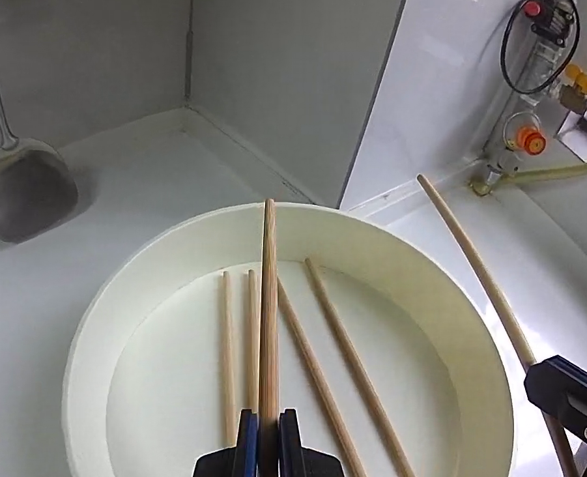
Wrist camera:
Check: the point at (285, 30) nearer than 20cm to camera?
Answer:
no
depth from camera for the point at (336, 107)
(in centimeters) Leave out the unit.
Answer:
32.4
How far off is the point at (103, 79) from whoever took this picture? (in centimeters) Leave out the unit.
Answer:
39.3
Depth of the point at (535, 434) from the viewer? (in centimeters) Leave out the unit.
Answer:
29.7
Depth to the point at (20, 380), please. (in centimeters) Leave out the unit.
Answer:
25.1
